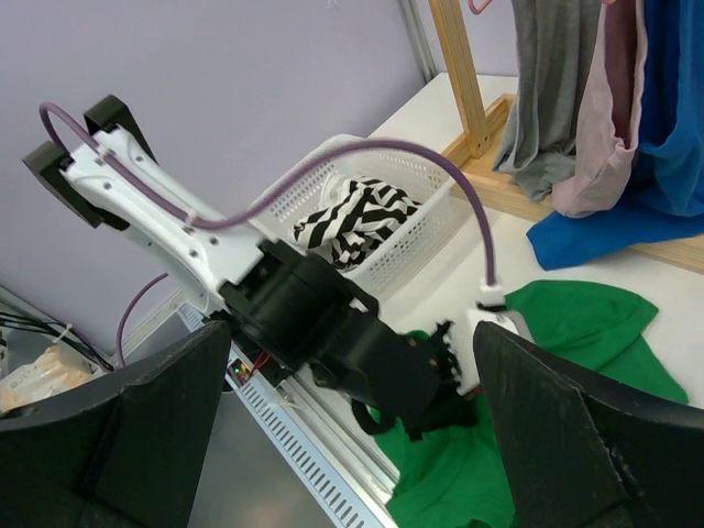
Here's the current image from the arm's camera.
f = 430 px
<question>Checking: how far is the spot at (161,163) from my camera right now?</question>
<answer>81.7 cm</answer>
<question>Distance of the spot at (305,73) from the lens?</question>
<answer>92.9 cm</answer>
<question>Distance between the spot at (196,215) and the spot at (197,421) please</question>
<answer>25.5 cm</answer>
